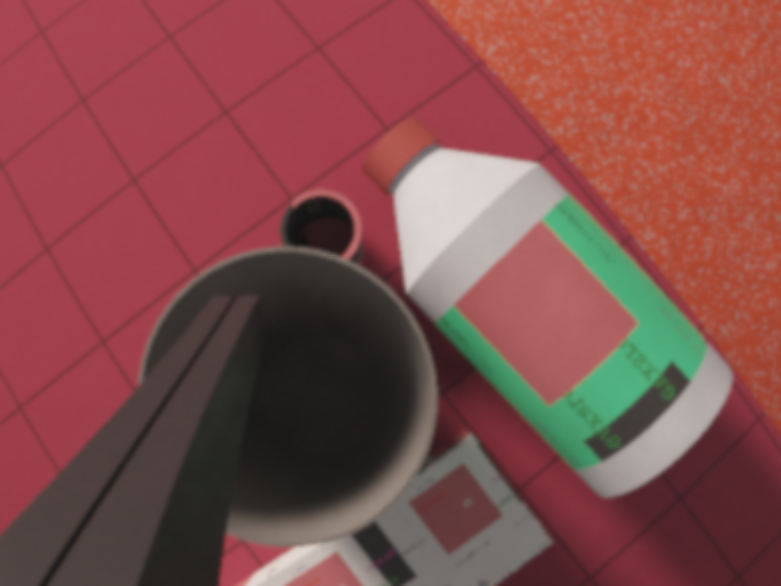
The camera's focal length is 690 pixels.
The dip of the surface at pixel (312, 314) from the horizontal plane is 80°.
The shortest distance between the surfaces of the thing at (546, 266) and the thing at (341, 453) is 1.8 centimetres.
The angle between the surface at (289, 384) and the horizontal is 0°.
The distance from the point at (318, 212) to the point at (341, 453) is 9.8 centimetres.
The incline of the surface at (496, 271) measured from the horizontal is 22°.
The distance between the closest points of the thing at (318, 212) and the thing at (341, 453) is 1.3 centimetres.
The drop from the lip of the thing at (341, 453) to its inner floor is 11.2 centimetres.
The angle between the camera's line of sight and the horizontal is 82°.
